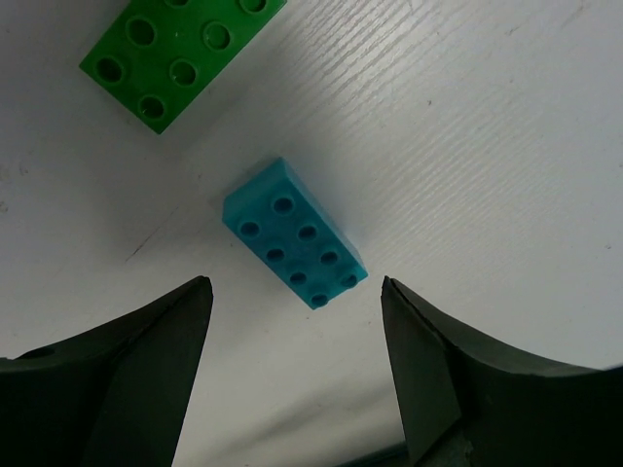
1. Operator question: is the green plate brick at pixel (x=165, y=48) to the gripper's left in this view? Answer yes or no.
yes
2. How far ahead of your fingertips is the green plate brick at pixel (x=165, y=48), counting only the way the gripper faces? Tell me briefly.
Around 41 mm forward.
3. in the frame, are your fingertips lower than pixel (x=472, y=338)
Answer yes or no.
No.
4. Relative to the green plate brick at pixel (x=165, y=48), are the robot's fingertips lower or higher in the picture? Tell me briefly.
The robot's fingertips are lower in the picture.
